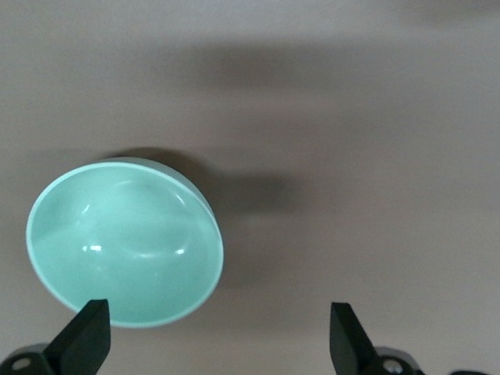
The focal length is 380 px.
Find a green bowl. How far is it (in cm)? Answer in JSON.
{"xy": [123, 232], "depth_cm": 30.6}
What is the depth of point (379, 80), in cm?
26.9
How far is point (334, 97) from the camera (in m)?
0.27
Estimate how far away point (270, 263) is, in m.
0.33
